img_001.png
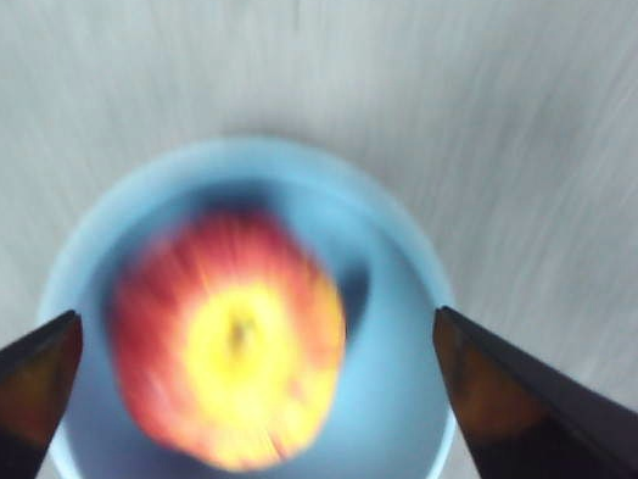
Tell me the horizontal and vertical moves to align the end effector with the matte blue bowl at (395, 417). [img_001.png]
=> Right: 44 mm, down: 61 mm
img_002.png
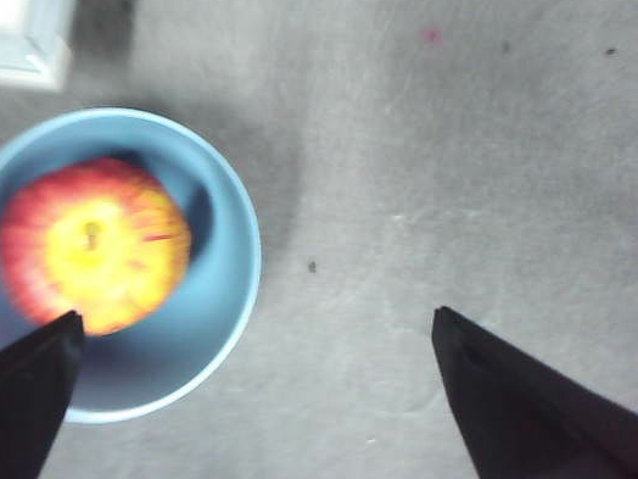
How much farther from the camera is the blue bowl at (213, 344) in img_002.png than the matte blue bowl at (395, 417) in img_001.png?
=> 32 mm
